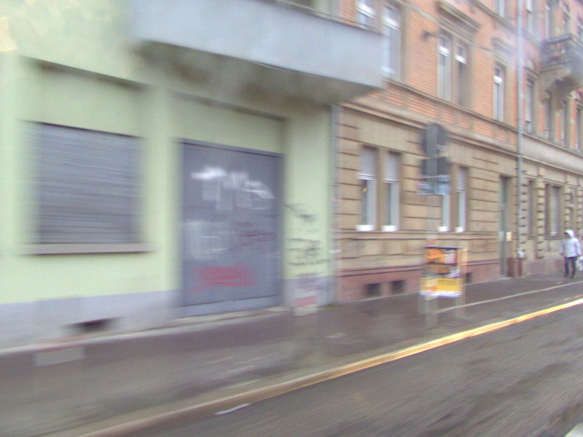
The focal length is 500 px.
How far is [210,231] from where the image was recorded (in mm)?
8304

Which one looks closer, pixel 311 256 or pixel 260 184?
pixel 260 184

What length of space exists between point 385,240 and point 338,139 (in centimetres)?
283

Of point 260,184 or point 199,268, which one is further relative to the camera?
point 260,184

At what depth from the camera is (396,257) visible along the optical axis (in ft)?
40.7

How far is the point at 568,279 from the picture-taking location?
17635 millimetres

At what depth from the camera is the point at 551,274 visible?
1895 centimetres

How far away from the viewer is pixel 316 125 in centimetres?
1017

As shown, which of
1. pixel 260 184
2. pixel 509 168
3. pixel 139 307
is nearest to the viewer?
pixel 139 307

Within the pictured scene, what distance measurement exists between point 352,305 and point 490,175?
862 cm

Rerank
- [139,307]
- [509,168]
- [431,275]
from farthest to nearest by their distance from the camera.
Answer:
[509,168] → [431,275] → [139,307]

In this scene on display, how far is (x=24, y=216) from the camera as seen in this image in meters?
5.83

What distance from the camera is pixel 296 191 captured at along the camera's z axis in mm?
9738

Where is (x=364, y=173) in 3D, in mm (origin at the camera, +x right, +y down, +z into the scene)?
(1629, -987, 11846)

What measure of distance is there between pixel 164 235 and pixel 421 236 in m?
7.86

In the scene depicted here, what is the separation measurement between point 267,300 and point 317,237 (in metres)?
1.70

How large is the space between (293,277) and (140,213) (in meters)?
3.45

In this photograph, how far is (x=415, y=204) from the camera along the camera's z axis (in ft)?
43.2

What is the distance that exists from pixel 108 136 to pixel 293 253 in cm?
420

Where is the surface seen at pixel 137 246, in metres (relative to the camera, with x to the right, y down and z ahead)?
(-2.22, 0.38, 6.95)

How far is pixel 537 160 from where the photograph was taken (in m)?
19.7

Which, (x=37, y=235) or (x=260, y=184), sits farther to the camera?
(x=260, y=184)

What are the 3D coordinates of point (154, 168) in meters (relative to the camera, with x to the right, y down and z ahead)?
(-2.06, -0.73, 7.26)
